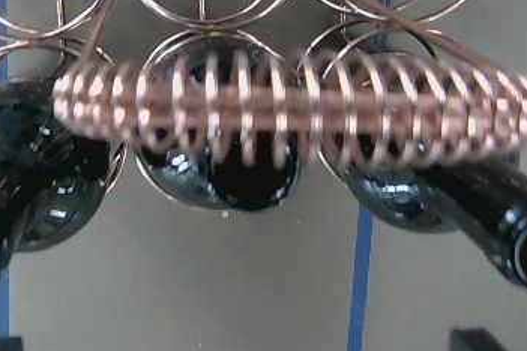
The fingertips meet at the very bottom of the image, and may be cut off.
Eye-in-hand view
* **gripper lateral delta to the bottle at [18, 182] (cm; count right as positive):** -6.4
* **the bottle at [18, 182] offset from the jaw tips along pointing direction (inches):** 2.6
